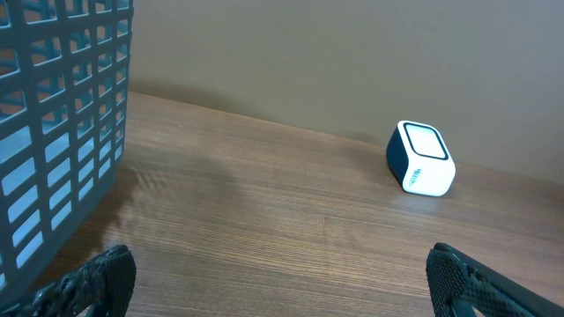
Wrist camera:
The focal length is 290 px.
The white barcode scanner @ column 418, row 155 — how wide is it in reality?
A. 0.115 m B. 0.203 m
A.
